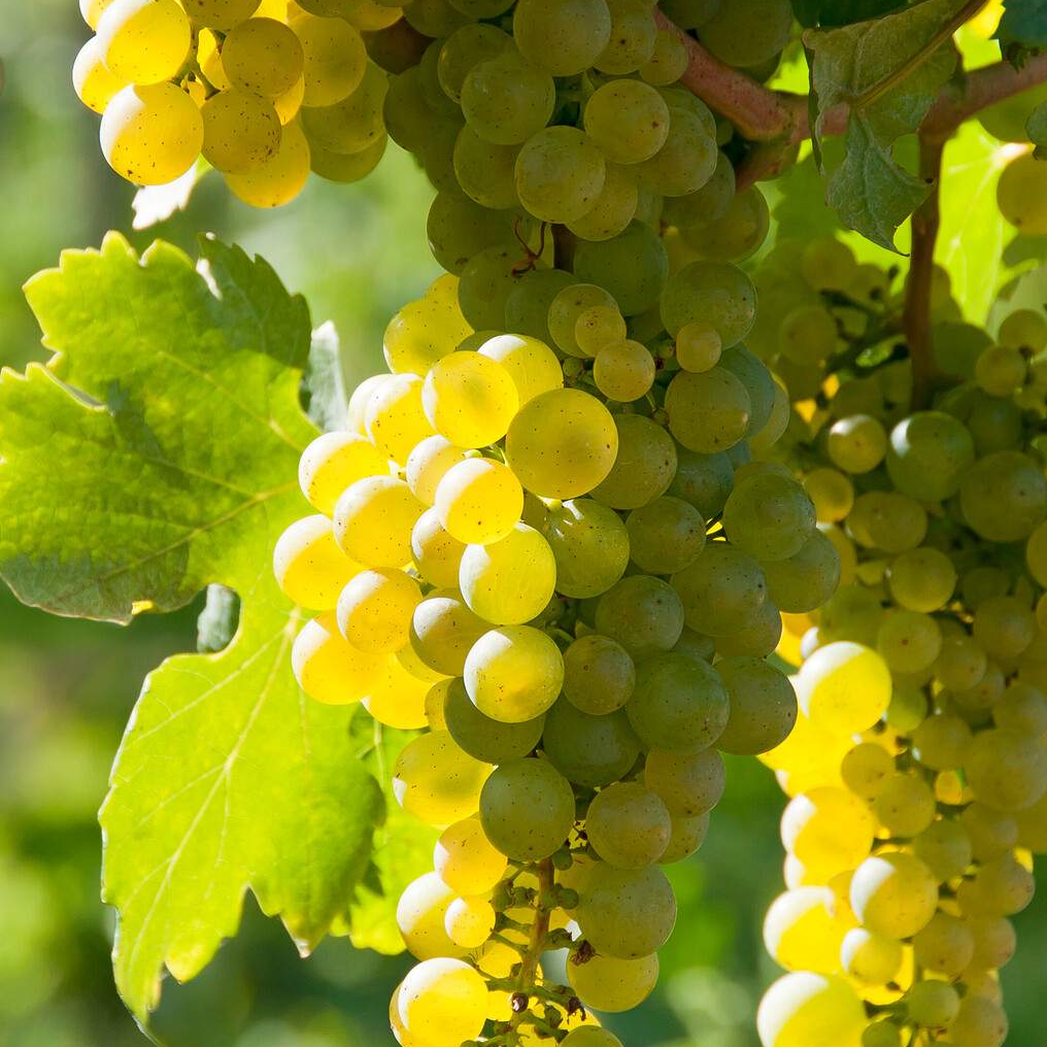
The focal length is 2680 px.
How far is the bunch of grapes seen at (552, 634) from where the picture was taken?
A: 36.7 centimeters B: 62.2 centimeters
A
Looking at this photo, what's the depth of the hanging grape cluster seen at (948, 654)?
A: 29.2 centimeters B: 59.2 centimeters C: 41.6 centimeters
C
Quick one: depth of the grape stem seen at (922, 276)?
A: 82.9 centimeters B: 42.2 centimeters C: 163.1 centimeters D: 21.5 centimeters
B
depth from camera for the grape leaf seen at (168, 532)
A: 21.1 centimeters B: 44.3 centimeters C: 93.3 centimeters D: 10.0 centimeters
B
